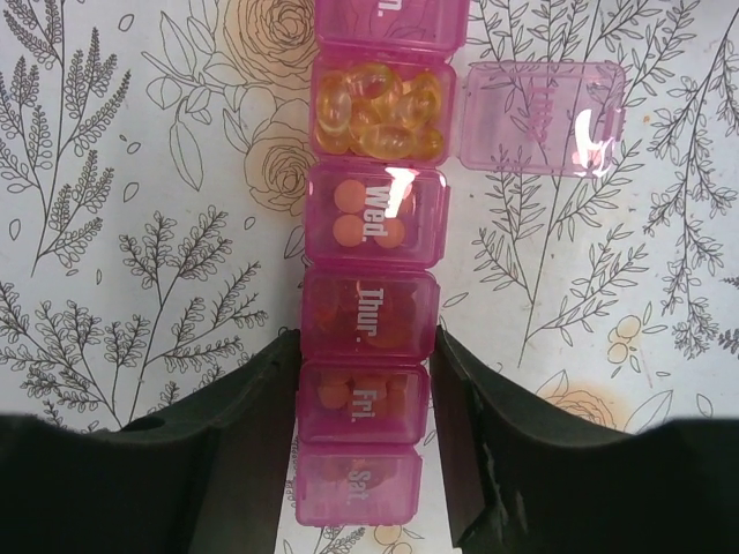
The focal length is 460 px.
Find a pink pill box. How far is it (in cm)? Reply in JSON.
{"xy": [348, 485], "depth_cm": 13.8}
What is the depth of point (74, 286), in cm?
14.2
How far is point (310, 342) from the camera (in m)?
0.130
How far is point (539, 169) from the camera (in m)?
0.149
